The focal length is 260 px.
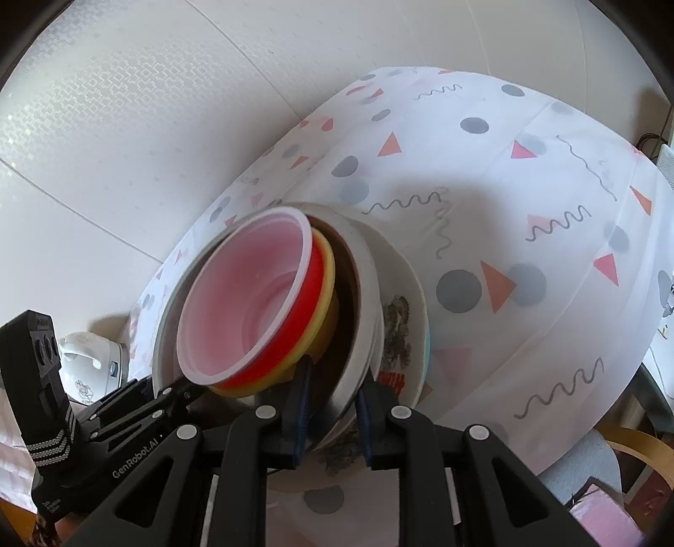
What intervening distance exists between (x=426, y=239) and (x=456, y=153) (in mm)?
96

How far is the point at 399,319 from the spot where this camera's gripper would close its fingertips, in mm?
40

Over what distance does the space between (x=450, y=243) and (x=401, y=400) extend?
0.363 feet

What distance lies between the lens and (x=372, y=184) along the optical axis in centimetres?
21.9

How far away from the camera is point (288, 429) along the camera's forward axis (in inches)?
2.79

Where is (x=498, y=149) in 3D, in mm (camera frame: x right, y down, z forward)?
(145, -123, 166)

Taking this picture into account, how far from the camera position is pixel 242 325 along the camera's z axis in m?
0.170

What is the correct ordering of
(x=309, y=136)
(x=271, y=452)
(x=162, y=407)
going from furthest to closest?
(x=309, y=136) > (x=162, y=407) > (x=271, y=452)

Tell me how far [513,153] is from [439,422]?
0.216m

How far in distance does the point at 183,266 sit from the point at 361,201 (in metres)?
0.273

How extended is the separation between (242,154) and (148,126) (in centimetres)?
16.3

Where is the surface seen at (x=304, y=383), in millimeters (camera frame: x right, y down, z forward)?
(-10, 36, 94)

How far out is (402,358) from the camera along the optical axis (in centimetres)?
12.0

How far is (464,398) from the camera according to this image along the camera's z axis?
0.124 meters

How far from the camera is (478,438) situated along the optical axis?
60 millimetres

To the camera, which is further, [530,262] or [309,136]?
[309,136]

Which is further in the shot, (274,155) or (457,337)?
(274,155)

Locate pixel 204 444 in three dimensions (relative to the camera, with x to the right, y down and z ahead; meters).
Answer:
(-0.040, 0.048, 0.063)

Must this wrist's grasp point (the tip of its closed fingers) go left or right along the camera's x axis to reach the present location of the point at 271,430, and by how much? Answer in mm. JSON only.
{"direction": "left", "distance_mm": 20}

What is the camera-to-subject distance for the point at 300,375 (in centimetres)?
9.9

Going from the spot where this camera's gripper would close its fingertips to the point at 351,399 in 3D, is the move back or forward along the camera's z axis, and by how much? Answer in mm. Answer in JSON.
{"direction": "back", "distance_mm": 36}

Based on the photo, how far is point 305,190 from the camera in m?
0.262

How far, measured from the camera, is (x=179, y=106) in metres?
0.248

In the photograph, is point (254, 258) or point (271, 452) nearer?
point (271, 452)

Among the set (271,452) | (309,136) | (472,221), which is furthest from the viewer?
(309,136)

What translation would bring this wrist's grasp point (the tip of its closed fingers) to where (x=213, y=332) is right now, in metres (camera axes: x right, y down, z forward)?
(-0.080, -0.008, 0.030)

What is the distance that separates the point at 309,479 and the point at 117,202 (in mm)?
446
